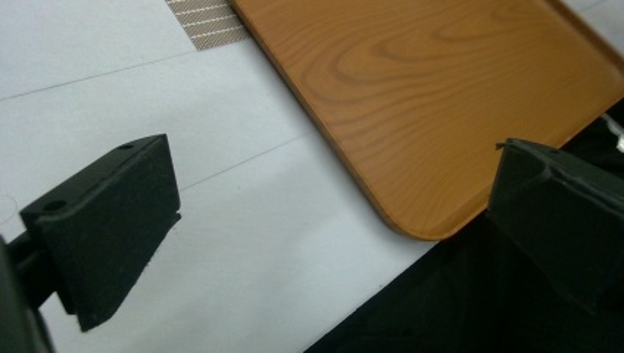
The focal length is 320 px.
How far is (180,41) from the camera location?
8.79 inches

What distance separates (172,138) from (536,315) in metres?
0.255

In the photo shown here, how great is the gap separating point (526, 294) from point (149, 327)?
22.8cm

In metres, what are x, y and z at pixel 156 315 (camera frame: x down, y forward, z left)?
(0.065, 0.149, 0.073)

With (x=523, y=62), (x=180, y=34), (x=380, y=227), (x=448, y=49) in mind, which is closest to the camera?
(x=380, y=227)

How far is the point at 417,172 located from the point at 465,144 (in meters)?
0.057

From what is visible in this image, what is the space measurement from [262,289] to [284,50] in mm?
170

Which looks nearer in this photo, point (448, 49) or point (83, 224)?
point (83, 224)

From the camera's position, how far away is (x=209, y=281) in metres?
0.161

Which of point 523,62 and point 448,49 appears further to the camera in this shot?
point 523,62

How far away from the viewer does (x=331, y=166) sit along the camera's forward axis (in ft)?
0.697

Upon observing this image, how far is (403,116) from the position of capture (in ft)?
0.798

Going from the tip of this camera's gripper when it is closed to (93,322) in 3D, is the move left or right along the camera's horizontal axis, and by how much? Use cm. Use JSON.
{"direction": "left", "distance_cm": 4.6}

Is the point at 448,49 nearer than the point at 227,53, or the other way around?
the point at 227,53

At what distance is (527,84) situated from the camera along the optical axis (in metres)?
0.304

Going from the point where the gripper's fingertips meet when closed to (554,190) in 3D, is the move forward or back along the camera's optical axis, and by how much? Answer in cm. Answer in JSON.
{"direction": "back", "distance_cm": 3.9}

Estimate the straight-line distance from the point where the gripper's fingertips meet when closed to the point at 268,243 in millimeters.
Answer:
87

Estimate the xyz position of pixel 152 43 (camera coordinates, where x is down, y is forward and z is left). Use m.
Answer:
(-0.091, 0.216, 0.109)

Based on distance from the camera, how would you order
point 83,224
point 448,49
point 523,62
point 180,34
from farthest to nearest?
point 523,62 → point 448,49 → point 180,34 → point 83,224

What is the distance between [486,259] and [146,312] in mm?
207

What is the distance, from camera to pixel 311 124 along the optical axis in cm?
22.3

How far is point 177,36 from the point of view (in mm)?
225

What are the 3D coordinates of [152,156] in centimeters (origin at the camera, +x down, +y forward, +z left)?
(-0.5, 7.7, 3.9)

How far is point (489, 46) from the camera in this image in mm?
314

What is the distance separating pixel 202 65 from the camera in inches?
8.64

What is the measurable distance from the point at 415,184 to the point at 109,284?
19.3 cm

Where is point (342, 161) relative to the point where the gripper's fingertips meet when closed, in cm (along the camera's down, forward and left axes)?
(-0.6, 10.4, -1.5)
